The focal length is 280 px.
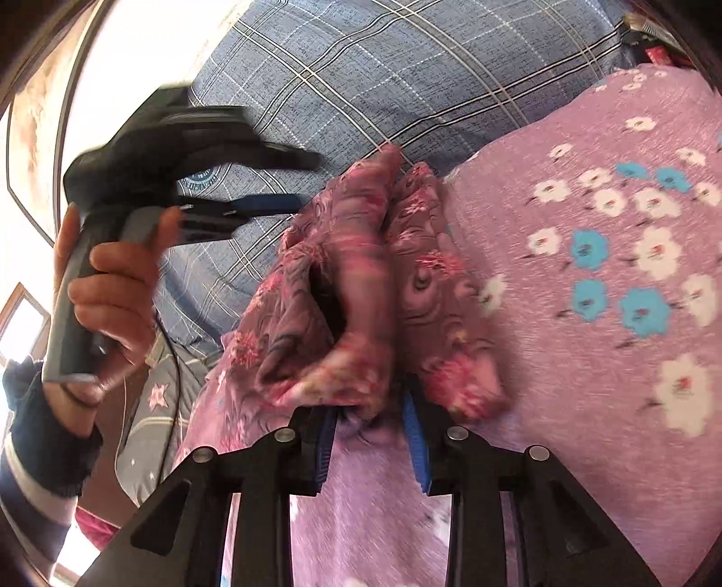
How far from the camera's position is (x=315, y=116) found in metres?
0.30

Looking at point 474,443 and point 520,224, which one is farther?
point 520,224

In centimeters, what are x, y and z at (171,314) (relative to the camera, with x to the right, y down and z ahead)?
(-52.6, 1.6, 63.0)

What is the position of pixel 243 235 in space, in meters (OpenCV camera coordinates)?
(-0.212, -0.126, 0.445)

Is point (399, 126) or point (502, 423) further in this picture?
point (399, 126)

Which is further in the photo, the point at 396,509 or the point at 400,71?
the point at 400,71

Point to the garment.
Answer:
(361, 289)

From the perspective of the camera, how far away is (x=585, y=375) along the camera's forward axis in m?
0.07

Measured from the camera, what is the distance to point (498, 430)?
86 mm

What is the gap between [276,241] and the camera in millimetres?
428

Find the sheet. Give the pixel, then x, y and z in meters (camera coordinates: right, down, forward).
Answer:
(586, 316), at (0.083, 0.003, 0.080)

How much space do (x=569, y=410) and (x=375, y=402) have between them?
7.2 centimetres

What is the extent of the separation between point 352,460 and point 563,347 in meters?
0.10

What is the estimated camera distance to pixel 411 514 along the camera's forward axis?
0.275ft

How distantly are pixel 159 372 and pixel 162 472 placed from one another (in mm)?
329

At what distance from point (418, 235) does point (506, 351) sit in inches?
3.54

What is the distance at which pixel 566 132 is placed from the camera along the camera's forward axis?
0.13m

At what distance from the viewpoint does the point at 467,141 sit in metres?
0.26

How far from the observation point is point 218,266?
1.663 feet
